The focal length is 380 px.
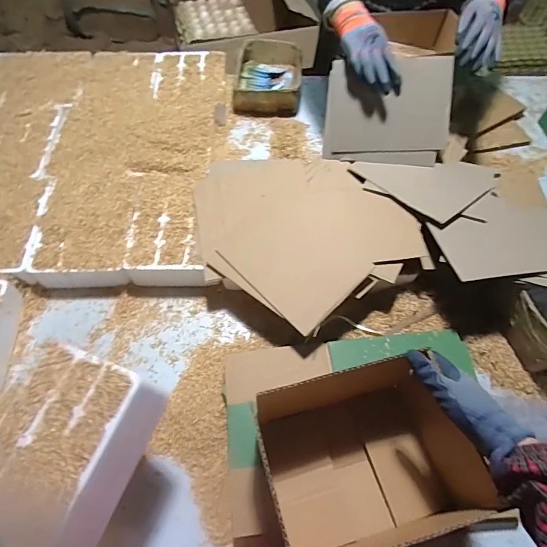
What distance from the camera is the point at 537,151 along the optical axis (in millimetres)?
1013

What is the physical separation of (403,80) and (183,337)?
26.70 inches

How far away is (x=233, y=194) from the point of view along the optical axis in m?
0.767

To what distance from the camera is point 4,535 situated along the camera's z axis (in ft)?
1.331

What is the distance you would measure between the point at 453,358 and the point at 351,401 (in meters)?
0.207

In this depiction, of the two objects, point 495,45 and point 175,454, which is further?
point 495,45

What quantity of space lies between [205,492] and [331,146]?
0.706 meters

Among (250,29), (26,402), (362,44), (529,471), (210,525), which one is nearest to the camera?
(529,471)

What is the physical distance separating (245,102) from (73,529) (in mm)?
961

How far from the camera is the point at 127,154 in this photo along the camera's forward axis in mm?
871

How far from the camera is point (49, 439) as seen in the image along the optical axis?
1.489ft

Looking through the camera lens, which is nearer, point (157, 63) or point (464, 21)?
point (464, 21)

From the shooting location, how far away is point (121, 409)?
0.443 m

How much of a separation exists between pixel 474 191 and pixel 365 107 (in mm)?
299

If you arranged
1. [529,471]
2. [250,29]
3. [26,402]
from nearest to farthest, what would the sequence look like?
1. [529,471]
2. [26,402]
3. [250,29]

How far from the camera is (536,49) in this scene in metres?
1.862

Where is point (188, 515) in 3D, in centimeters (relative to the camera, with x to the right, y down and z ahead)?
(-13.2, 37.8, 59.9)

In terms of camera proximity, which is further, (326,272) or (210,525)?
(326,272)

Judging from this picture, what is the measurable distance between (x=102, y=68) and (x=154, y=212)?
52.9 cm

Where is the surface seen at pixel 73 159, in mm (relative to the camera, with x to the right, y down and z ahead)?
(-449, -255, 861)

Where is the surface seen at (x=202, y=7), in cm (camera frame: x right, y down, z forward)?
(-28.8, -107.8, 155.7)

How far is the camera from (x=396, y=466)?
1.931 ft

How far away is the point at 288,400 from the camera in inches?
23.92
